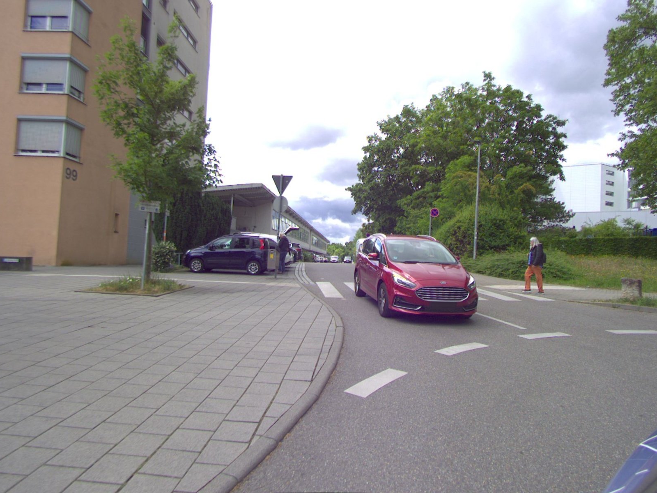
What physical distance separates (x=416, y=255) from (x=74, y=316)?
697cm

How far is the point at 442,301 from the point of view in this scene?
7391 millimetres

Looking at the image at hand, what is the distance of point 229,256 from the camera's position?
16.1 meters

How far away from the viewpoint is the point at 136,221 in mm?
24215

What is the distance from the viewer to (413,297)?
746 cm

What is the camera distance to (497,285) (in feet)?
44.6

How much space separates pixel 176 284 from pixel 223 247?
18.2ft

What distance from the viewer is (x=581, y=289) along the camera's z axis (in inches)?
512

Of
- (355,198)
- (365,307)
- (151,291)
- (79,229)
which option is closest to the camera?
(365,307)

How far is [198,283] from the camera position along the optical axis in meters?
11.9

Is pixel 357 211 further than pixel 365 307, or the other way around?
pixel 357 211

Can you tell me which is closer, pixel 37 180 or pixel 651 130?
pixel 37 180

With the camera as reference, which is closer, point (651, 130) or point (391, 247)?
point (391, 247)

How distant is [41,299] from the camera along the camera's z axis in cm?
796

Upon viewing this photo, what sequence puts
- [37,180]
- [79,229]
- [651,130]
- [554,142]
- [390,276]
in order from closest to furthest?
[390,276], [37,180], [79,229], [651,130], [554,142]

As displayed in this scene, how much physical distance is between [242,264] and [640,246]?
1011 inches

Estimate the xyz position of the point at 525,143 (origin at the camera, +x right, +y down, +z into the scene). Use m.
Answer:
(14.55, -7.29, 30.11)

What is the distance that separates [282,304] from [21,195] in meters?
16.0

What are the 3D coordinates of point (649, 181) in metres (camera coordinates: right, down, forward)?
(18.08, -3.52, 23.04)

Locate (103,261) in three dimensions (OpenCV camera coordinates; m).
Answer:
(-11.71, 0.73, 21.17)

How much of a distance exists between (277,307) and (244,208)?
151ft

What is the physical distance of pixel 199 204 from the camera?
18583mm

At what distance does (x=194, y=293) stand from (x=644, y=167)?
2457cm
